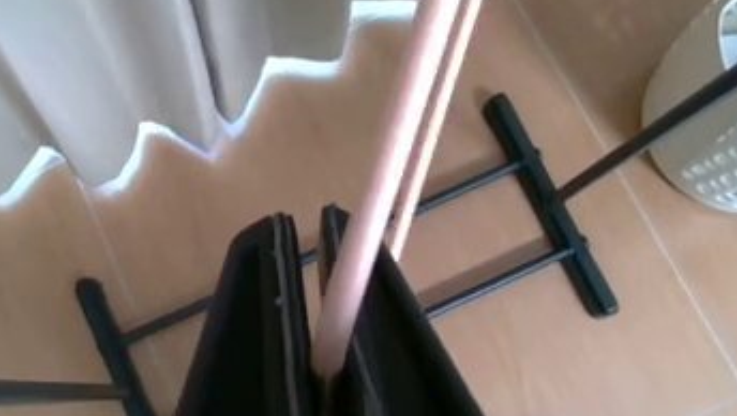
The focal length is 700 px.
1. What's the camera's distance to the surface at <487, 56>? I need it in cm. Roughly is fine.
131 cm
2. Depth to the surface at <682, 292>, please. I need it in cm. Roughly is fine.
124 cm
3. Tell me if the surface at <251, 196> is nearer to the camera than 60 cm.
nope
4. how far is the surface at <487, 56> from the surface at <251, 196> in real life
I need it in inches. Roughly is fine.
19 in
